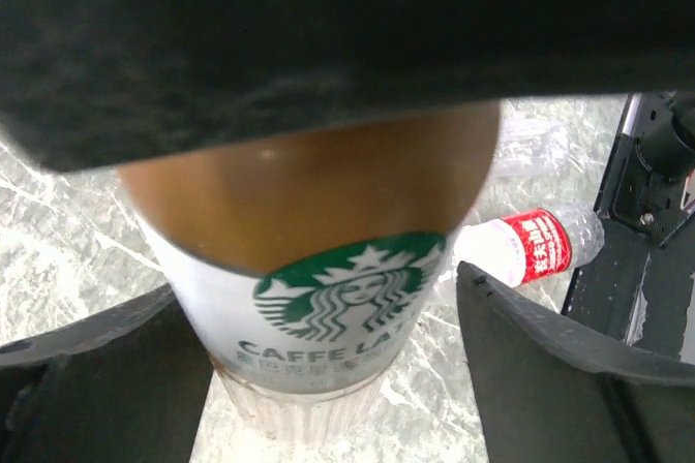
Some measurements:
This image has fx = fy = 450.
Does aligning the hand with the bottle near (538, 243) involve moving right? Yes
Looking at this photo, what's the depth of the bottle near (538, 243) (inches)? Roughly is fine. 16
